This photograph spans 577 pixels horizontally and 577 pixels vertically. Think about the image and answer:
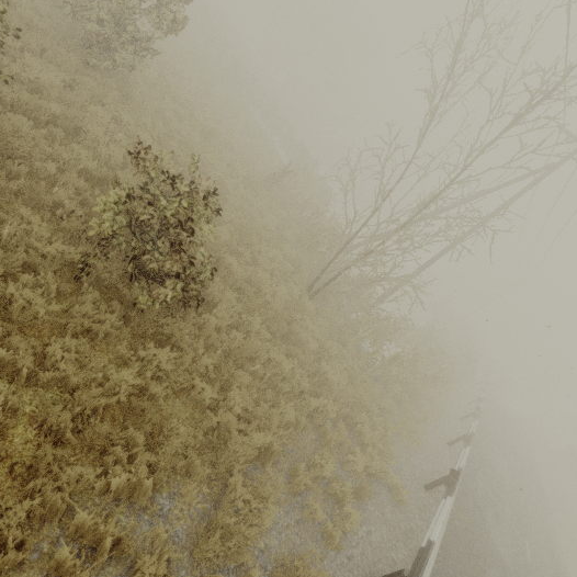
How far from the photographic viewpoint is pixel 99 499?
14.3 feet

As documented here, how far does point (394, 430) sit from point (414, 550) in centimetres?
295

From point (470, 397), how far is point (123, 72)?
90.6 feet

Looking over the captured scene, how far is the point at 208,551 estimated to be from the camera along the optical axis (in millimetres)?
4604

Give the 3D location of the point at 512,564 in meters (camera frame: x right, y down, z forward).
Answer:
(7.48, 9.12, 12.02)

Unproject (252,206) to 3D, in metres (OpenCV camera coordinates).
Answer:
(-1.38, -3.26, 13.68)

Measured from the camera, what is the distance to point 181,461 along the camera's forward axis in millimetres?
5226

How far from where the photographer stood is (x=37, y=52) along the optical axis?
327 inches

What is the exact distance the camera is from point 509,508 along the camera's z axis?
51.1 feet

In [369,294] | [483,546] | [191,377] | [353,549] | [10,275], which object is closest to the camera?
[10,275]

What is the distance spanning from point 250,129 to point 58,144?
1539 cm

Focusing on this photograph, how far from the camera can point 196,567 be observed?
15.2 feet

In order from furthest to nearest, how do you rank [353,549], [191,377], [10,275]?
[353,549] > [191,377] > [10,275]

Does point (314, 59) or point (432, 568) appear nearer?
point (432, 568)

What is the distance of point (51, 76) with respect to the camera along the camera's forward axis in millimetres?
7706

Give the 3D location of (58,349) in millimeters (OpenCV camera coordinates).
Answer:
(-2894, 749, 4574)

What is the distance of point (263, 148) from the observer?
20.7 meters

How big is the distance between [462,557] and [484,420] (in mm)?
16117

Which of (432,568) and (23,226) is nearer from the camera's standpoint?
(23,226)

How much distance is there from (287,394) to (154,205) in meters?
5.26

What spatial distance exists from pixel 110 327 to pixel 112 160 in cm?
422

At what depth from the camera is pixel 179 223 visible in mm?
5766

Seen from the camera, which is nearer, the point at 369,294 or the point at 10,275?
the point at 10,275
